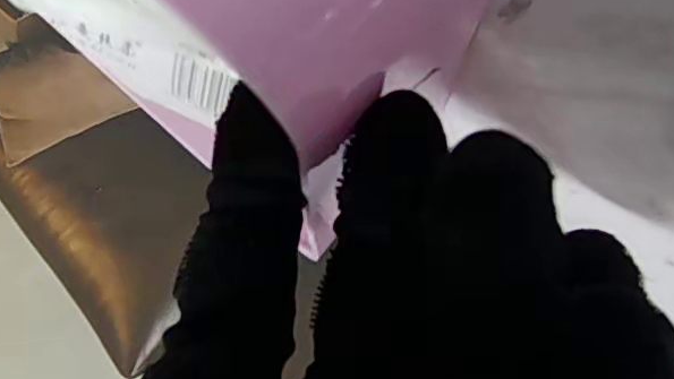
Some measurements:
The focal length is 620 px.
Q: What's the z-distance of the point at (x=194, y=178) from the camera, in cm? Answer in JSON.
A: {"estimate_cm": 54.4}
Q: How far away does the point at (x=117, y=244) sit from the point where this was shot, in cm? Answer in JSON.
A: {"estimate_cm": 51.6}
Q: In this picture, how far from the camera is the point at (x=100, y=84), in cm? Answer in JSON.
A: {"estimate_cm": 63.9}
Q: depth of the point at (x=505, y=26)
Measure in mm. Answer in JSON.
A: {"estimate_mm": 138}
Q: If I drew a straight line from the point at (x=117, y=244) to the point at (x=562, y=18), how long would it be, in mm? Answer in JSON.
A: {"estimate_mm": 462}
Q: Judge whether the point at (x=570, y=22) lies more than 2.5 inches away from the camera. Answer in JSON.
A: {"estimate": true}
